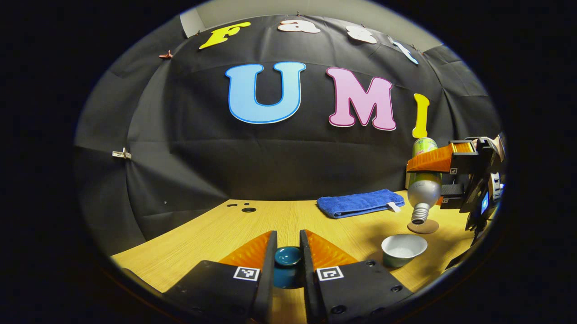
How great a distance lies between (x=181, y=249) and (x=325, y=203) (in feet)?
1.57

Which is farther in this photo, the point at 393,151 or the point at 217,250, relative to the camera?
the point at 393,151

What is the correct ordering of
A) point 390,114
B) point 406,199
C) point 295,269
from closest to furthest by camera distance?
point 295,269, point 406,199, point 390,114

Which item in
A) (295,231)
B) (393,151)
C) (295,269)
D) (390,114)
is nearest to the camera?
(295,269)

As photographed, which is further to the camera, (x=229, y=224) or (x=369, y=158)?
(x=369, y=158)

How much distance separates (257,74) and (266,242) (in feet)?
2.05

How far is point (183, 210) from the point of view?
0.52 metres

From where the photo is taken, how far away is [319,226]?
1.137 ft

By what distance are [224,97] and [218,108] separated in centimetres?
5.6

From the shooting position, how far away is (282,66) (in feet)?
1.58

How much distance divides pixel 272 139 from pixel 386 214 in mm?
507

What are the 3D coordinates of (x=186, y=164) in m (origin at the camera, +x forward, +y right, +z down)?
(0.522, -0.447, 0.011)

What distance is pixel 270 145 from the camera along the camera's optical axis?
1.799 feet

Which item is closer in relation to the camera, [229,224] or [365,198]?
[229,224]

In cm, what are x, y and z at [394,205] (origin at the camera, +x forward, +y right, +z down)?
(38.7, 37.2, 17.0)

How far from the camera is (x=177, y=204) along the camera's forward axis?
1.646 feet

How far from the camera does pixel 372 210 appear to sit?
405mm

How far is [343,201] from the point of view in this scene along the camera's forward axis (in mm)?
490

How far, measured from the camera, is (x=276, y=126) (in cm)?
53.1

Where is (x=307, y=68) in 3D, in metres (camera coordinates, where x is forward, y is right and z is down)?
(0.488, 0.081, -0.448)

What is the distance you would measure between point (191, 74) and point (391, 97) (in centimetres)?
97.8

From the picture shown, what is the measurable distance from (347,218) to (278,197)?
314 millimetres

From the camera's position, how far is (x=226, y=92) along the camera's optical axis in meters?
0.49
